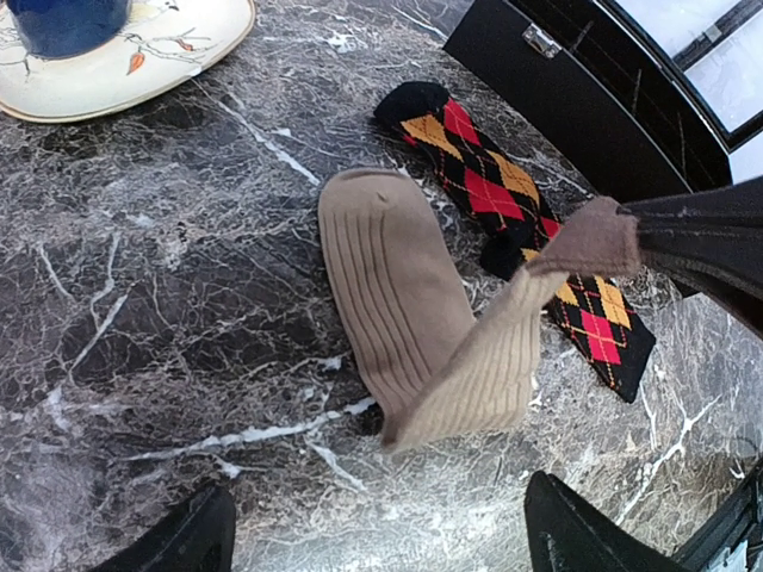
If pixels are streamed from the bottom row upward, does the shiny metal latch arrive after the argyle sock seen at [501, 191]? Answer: Yes
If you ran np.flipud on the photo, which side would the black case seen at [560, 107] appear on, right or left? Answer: Right
